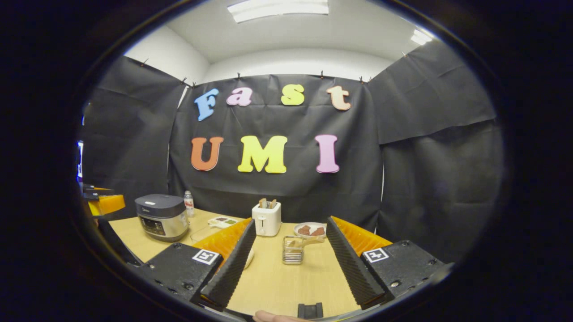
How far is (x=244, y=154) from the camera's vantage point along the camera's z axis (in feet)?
3.51

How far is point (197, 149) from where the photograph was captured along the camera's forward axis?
1065mm

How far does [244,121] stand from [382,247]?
3.943ft

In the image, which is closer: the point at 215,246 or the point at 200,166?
the point at 215,246

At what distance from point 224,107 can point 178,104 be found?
584 mm

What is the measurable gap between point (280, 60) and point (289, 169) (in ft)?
4.40

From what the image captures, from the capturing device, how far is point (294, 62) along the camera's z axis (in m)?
1.17

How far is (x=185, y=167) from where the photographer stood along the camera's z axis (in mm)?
1037

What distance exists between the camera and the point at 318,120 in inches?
41.78

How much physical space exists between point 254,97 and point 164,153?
39.77 inches

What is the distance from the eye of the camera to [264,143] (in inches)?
42.46

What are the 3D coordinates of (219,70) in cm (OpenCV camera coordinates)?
(-79.5, -123.9, 122.1)

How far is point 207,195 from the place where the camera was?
1022 mm

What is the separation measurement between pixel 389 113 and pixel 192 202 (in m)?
1.58

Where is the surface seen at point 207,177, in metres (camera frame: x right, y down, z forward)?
(-0.644, 0.130, 1.038)

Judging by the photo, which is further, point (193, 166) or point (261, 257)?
point (193, 166)

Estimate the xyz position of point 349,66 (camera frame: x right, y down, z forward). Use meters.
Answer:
(0.675, -1.191, 1.117)

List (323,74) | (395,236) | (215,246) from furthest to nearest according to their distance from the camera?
(323,74) > (395,236) > (215,246)

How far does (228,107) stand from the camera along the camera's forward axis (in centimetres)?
111.6

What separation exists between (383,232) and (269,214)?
93.3 cm

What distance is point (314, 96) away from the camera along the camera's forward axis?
1102 mm

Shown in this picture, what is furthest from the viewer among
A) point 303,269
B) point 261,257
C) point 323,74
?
point 323,74

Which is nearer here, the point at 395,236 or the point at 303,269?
the point at 303,269
